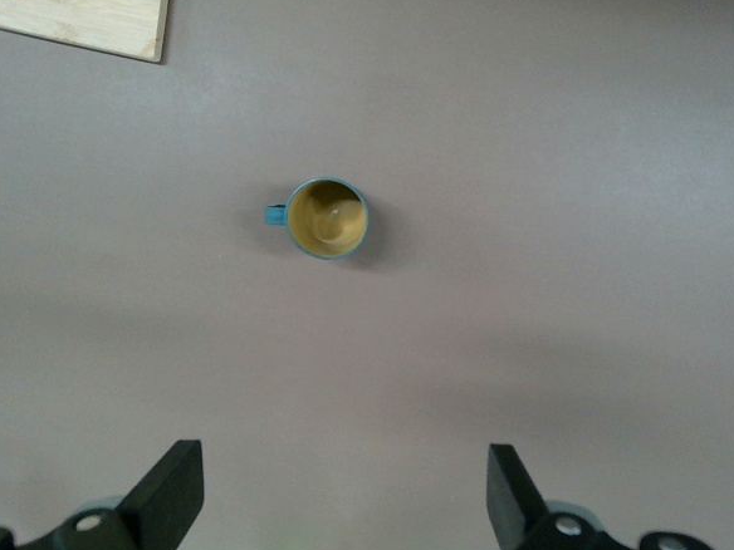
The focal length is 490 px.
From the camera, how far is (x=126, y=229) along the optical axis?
1.931 ft

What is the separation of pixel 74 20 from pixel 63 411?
1.544 feet

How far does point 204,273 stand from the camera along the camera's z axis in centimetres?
59.6

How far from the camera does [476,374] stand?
60.8 centimetres

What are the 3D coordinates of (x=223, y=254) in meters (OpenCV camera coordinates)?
(-0.173, -0.025, 0.591)

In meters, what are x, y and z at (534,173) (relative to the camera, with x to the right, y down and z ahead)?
(0.196, -0.119, 0.563)

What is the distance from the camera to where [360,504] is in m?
0.645

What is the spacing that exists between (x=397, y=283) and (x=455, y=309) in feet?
0.257

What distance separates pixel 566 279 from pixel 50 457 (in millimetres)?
701

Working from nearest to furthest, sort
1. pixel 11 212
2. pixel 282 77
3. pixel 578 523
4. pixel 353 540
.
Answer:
pixel 578 523 → pixel 282 77 → pixel 11 212 → pixel 353 540

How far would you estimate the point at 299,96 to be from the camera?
21.89 inches

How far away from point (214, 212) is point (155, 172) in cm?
8.2

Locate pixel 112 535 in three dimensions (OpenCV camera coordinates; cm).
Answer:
(-5.6, 5.8, 10.8)

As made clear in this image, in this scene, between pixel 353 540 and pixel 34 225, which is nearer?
pixel 34 225

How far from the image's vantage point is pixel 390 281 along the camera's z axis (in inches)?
23.26

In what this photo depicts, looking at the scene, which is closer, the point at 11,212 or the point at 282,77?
the point at 282,77

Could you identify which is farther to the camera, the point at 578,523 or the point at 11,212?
the point at 11,212

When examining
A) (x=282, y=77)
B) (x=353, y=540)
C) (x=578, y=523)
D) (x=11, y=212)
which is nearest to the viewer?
(x=578, y=523)

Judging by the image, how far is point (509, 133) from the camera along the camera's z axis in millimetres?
556

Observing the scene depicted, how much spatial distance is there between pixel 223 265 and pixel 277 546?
391 mm

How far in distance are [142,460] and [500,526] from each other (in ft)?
2.090

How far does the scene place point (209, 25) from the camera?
54.6 centimetres

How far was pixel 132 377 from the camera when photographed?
0.622m
